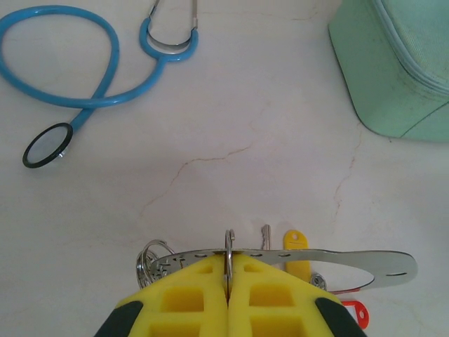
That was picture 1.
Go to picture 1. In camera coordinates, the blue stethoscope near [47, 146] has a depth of 9.1 in.
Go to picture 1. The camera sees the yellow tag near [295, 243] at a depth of 9.7 in.
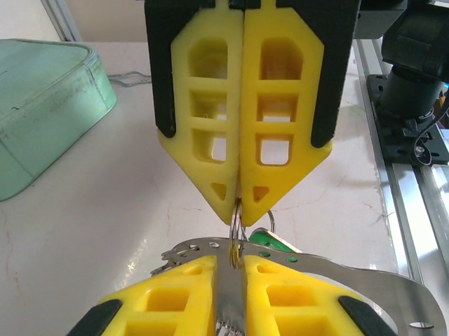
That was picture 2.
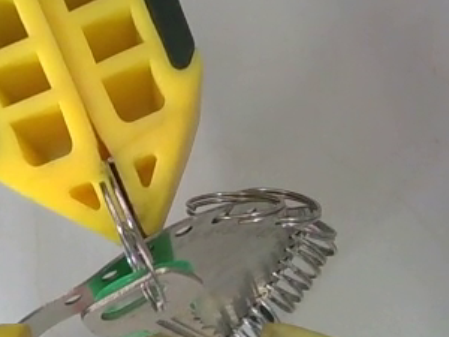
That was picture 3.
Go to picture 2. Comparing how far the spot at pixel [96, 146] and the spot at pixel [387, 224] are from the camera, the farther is the spot at pixel [96, 146].
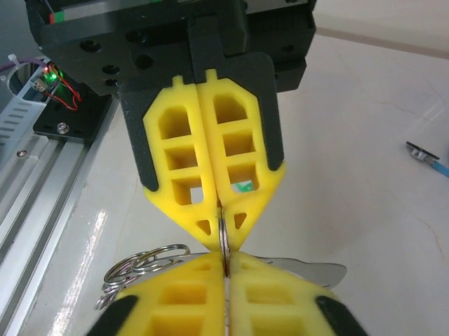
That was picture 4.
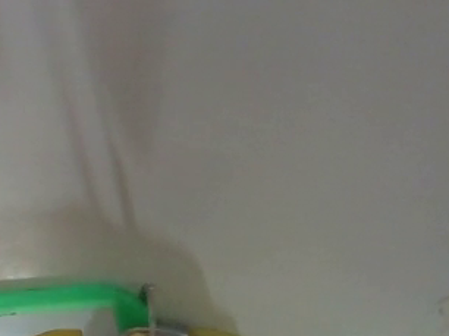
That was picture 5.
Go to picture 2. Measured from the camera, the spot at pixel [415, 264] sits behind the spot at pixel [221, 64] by 6.6 in.
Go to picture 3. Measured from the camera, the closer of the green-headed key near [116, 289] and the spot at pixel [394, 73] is the green-headed key near [116, 289].
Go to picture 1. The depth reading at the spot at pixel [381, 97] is 12.1 in.
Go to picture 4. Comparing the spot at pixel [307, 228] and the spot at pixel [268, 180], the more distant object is the spot at pixel [307, 228].
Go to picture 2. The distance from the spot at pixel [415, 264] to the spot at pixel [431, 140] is 6.9 in.
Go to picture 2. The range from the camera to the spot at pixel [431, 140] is 13.4 in.
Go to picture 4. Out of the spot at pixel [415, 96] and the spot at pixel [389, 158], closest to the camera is the spot at pixel [389, 158].
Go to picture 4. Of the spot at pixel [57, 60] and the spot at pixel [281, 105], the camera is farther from the spot at pixel [281, 105].
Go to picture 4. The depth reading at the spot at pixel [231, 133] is 3.7 in.
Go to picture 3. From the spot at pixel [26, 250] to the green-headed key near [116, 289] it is 7.8 in.
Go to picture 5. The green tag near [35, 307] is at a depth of 4.0 in.
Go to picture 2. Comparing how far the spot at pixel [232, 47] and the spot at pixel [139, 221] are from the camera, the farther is the spot at pixel [139, 221].
